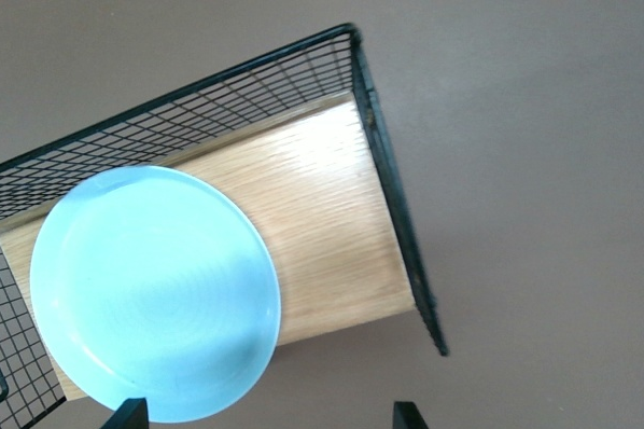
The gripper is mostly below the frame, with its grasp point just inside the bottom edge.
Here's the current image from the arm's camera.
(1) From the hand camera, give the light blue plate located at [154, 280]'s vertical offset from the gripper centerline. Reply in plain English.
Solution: On the wrist cam picture, the light blue plate located at [154, 280] is away from where the fingers aim, vertically, by 2.8 centimetres up.
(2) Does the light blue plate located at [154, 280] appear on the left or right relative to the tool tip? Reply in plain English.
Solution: For alignment with the light blue plate located at [154, 280], the direction of travel is left.
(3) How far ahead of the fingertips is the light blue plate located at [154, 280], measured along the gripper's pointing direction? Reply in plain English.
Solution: In the gripper's forward direction, the gap from the tips to the light blue plate located at [154, 280] measures 14.7 centimetres.
